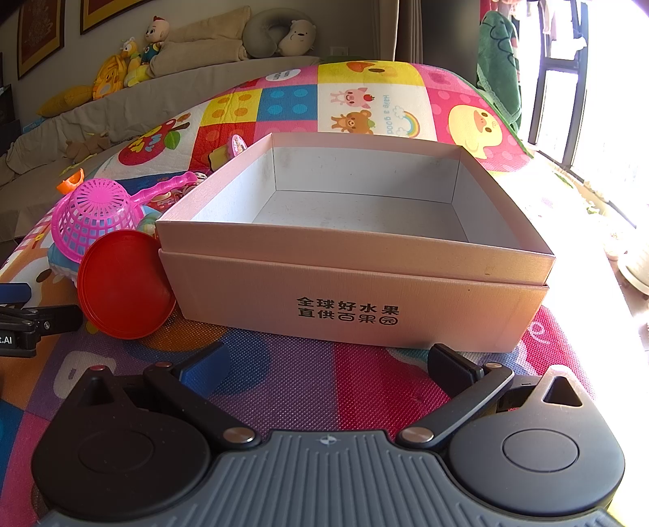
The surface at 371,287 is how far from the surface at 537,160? about 0.538 m
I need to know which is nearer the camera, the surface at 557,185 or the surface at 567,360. the surface at 567,360
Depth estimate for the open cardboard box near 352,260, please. about 0.133 m
